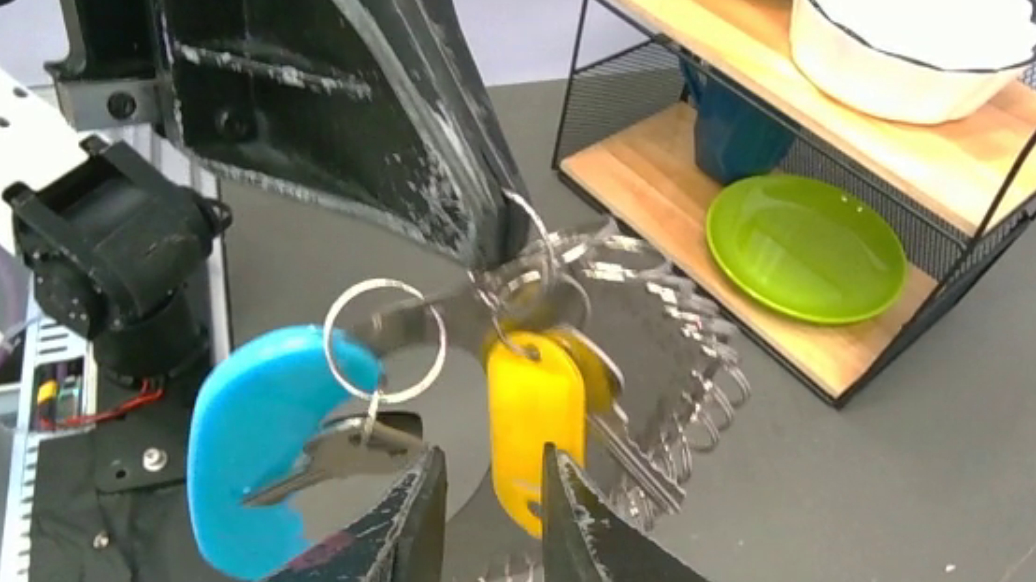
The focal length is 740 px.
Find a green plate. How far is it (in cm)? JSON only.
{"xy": [797, 242], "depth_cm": 55.3}
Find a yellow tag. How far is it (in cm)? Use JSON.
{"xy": [535, 395], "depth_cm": 14.0}
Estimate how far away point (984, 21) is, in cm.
40.9
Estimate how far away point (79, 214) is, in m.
0.356
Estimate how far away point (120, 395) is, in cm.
45.1
